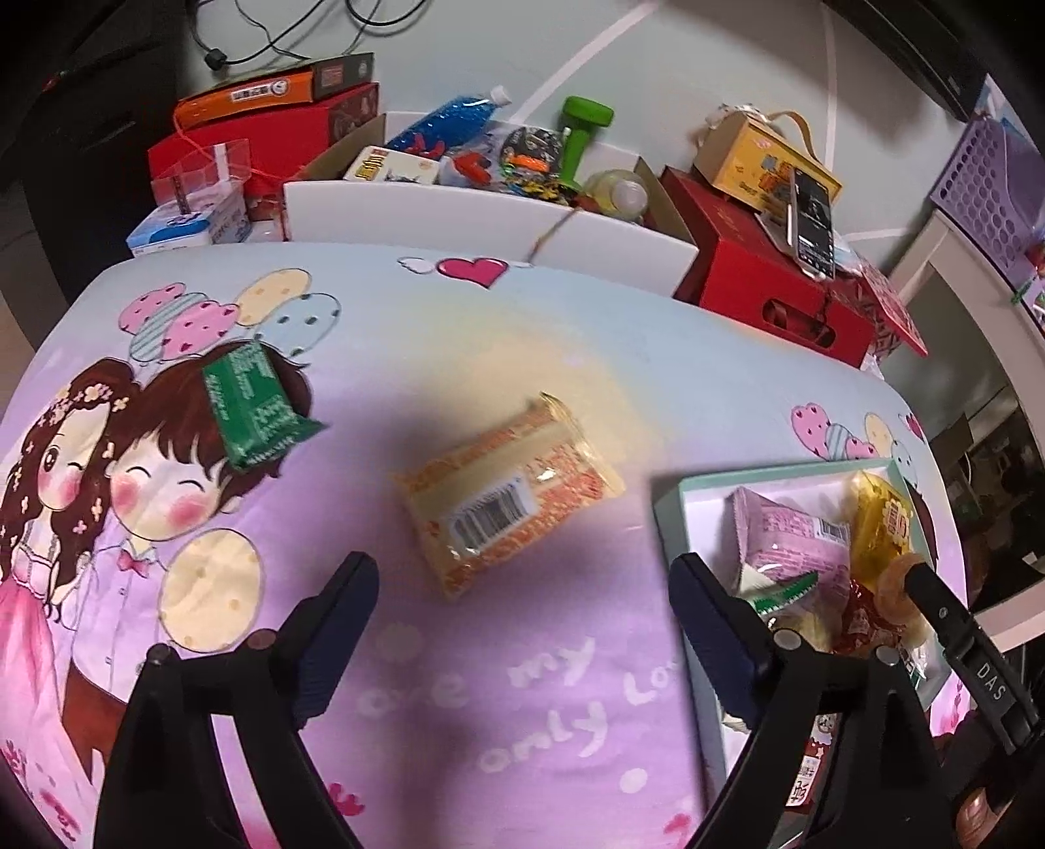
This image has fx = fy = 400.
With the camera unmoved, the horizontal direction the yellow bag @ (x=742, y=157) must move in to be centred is left.
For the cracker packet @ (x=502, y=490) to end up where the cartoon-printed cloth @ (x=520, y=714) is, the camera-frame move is 0.8 centimetres right, 10.1 centimetres down and 2.3 centimetres back.
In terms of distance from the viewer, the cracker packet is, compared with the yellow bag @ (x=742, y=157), closer.
